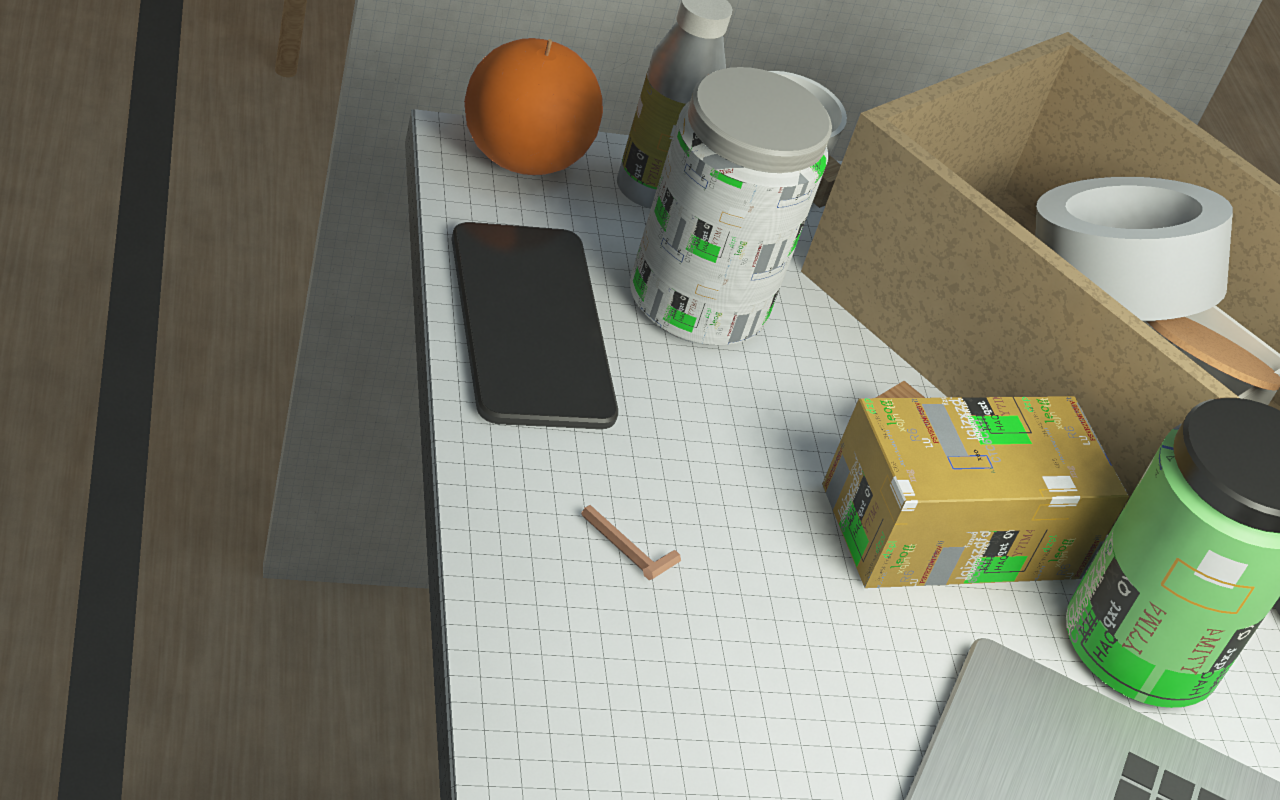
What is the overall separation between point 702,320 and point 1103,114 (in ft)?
1.018

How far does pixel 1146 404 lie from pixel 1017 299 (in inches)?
3.65

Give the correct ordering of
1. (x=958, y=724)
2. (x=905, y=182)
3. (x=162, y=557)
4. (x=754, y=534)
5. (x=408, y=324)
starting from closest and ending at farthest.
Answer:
(x=958, y=724)
(x=754, y=534)
(x=905, y=182)
(x=408, y=324)
(x=162, y=557)

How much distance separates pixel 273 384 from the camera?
2.213 m

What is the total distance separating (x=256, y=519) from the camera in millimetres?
2069

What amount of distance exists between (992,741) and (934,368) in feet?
0.881

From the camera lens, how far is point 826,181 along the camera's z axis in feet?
4.157

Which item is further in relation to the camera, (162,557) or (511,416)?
(162,557)

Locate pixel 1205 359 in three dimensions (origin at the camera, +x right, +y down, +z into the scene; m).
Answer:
(0.311, -0.022, 1.113)

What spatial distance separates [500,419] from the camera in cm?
106.8

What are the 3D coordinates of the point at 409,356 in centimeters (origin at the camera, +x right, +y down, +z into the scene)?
(-20.8, -3.9, 182.8)

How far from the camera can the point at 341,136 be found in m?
1.647

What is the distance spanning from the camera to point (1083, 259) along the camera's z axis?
1123mm

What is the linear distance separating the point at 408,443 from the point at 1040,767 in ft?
3.371

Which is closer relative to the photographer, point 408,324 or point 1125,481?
point 1125,481

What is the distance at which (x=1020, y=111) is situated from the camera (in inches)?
50.07

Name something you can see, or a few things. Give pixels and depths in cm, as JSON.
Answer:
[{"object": "jar", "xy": [1187, 559], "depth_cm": 96.7}, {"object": "phone", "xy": [532, 327], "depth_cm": 112.2}]

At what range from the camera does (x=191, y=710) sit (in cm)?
188.4
